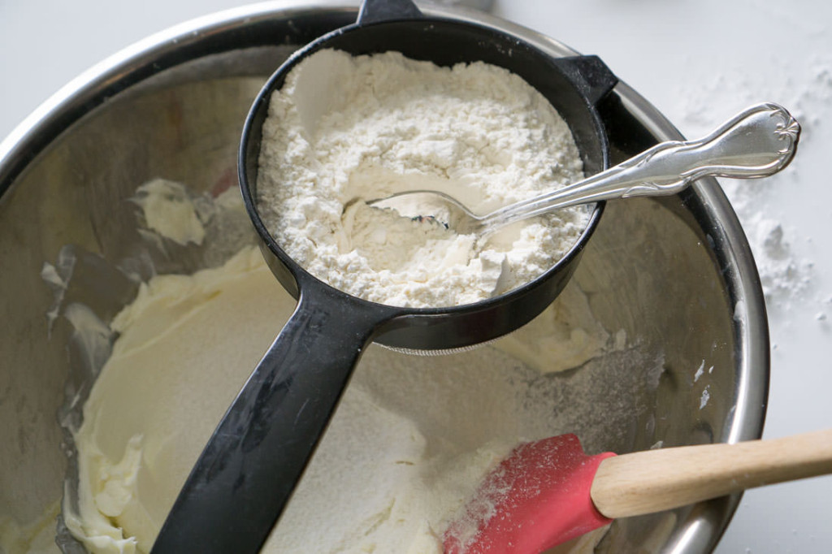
The metal spoon, length end to end (inches)? Roughly is fine. Digits only. -> 6
What's the depth to the metal spoon (inches)? Roughly is fine. Digits only. -> 14
